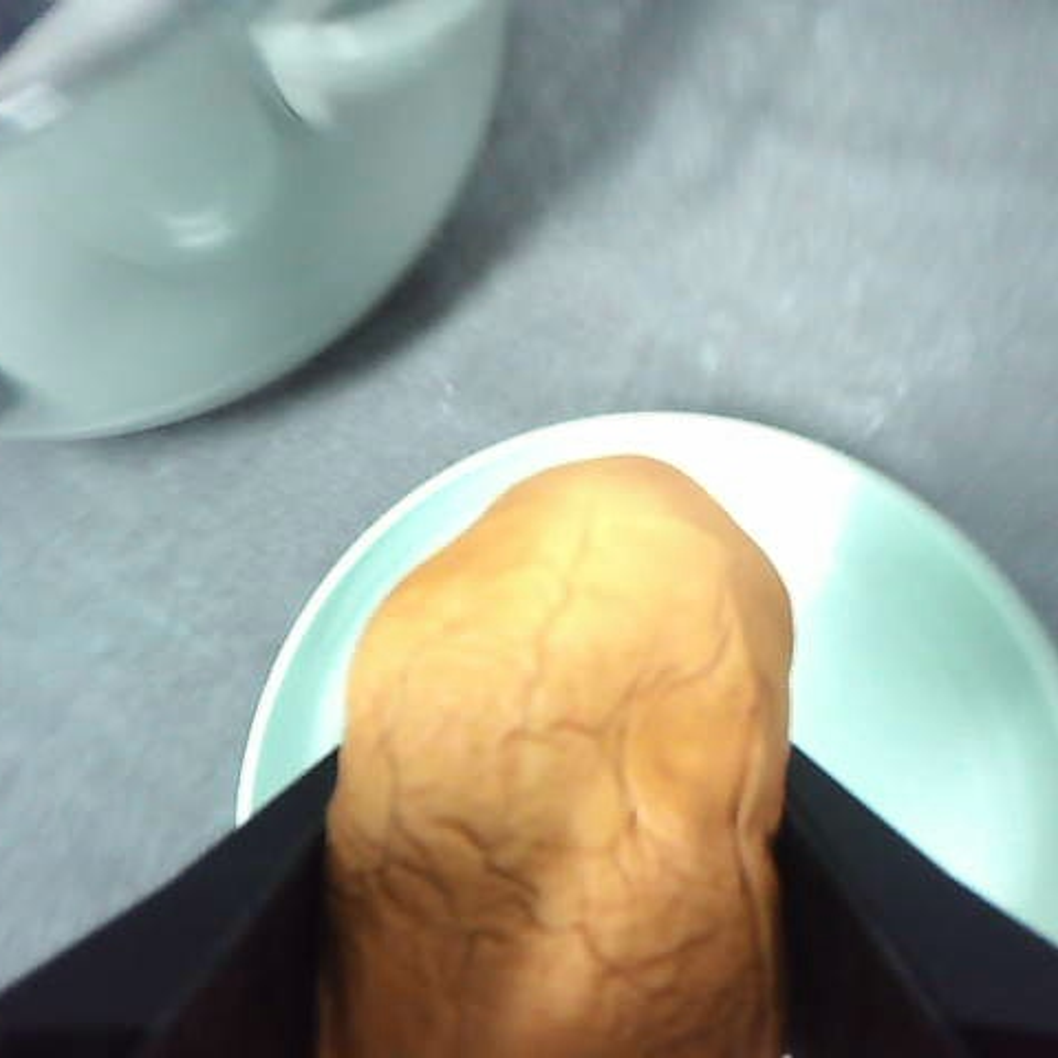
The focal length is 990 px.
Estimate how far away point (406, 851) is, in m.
0.091
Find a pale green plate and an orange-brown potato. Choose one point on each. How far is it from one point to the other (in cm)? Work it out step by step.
Pale green plate: pixel (940, 706), depth ≈ 25.3 cm
Orange-brown potato: pixel (563, 787), depth ≈ 9.2 cm
Gap across the image ≈ 10.0 cm
Depth gap = 25.3 - 9.2 = 16.1 cm
Distance = √(gap across the image² + depth gap²) = √(10.0² + 16.1²) = 19.0 cm
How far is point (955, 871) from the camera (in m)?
0.245
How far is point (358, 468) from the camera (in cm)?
29.6
